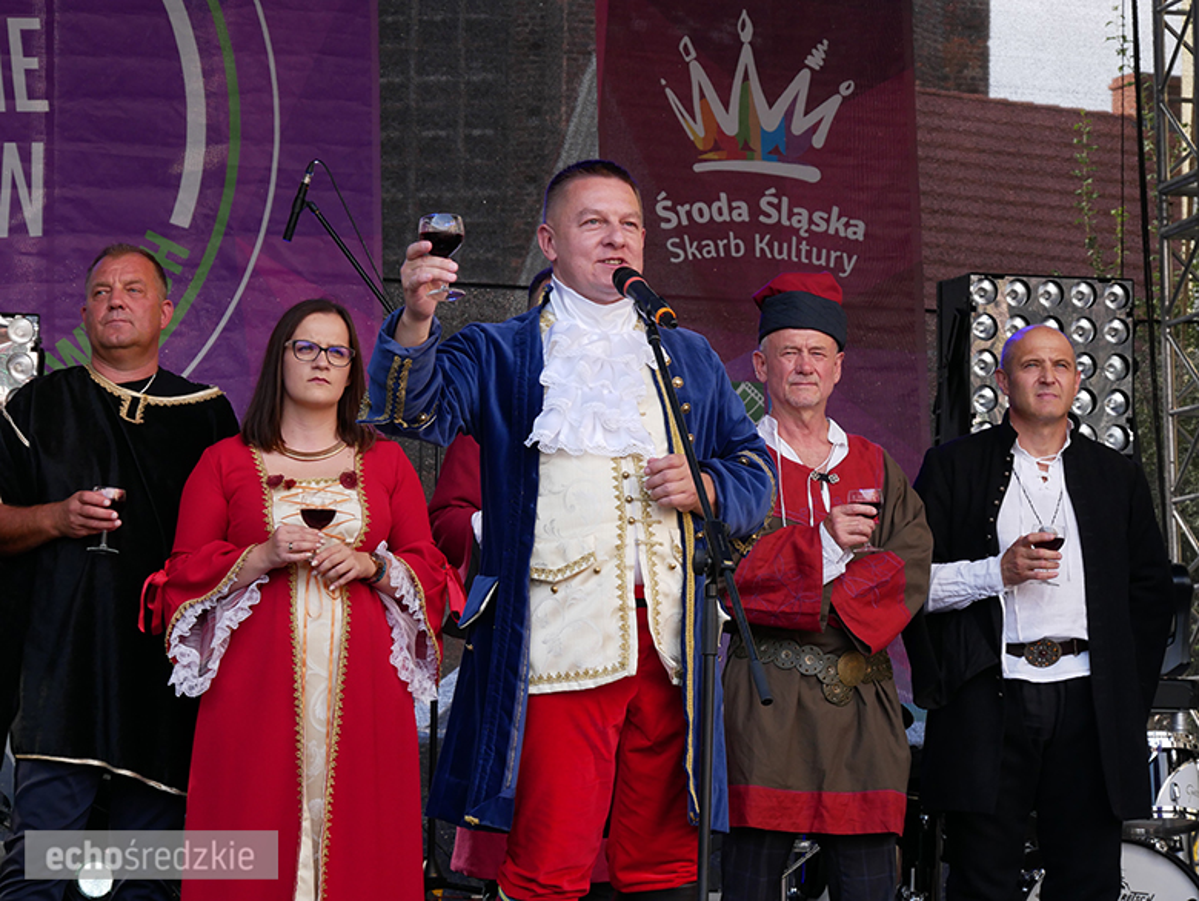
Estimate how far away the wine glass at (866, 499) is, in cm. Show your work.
Edge pixels: (864, 487), (870, 553)
Actual span ≈ 14.0 cm
Span in the image = √((870 − 864)² + (553 − 487)²) = 66 px
Focal length ≈ 3810 px
Distance = focal length × actual span ÷ span in the image = 3810 × 14.0 ÷ 66 = 808.2 cm
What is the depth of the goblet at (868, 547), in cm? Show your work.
Edge pixels: (864, 487), (871, 554)
Actual span ≈ 14.2 cm
Span in the image = √((871 − 864)² + (554 − 487)²) = 67 px
Distance = focal length × actual span ÷ span in the image = 3810 × 14.2 ÷ 67 = 807.5 cm
